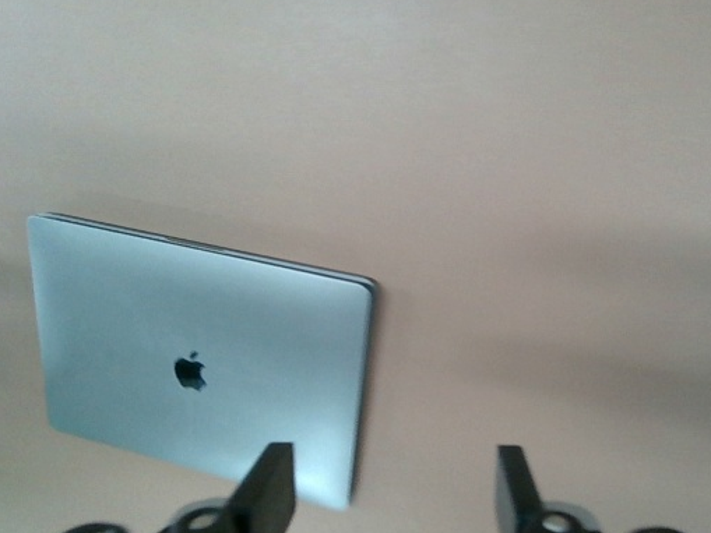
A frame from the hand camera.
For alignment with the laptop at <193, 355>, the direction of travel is left.
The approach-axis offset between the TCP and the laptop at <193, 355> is 0.288 metres.
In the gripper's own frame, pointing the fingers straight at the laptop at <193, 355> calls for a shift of 0.189 metres left and 0.042 metres down.
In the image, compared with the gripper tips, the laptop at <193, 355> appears higher.
